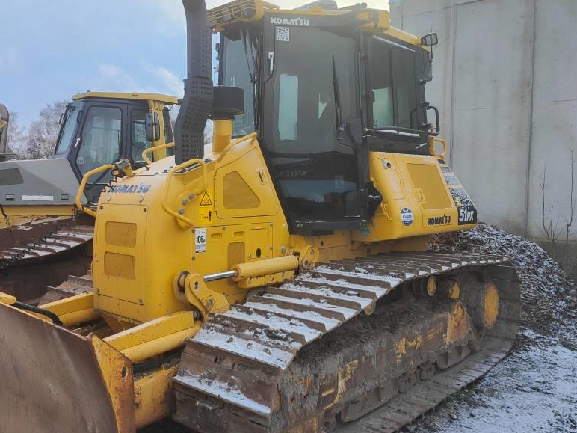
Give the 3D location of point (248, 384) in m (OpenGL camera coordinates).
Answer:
(-0.20, -0.85, -2.70)

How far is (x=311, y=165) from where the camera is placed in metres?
3.97

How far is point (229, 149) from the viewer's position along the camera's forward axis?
357cm

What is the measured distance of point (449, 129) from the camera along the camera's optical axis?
958 centimetres

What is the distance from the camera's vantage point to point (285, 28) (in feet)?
12.4

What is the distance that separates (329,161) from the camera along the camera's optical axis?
4043 millimetres

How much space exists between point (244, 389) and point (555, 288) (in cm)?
627

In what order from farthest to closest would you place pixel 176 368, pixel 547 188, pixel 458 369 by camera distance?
pixel 547 188
pixel 458 369
pixel 176 368

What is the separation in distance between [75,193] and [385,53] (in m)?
5.13

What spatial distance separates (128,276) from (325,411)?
150 cm

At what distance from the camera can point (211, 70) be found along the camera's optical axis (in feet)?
10.4

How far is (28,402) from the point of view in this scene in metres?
2.60

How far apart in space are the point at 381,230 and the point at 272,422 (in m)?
1.92

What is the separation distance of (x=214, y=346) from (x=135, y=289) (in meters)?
0.77

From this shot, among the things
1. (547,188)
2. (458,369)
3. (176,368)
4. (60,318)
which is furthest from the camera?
(547,188)

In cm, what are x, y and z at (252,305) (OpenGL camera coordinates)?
(-22, -54, -327)

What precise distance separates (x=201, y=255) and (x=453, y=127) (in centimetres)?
722

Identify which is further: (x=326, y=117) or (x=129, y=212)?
(x=326, y=117)

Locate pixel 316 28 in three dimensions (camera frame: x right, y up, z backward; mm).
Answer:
(203, 1374, -3903)

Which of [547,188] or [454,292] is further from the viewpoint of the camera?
[547,188]

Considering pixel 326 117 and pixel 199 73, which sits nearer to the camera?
pixel 199 73

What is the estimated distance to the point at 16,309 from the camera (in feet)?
7.90

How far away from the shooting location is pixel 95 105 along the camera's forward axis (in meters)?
7.67
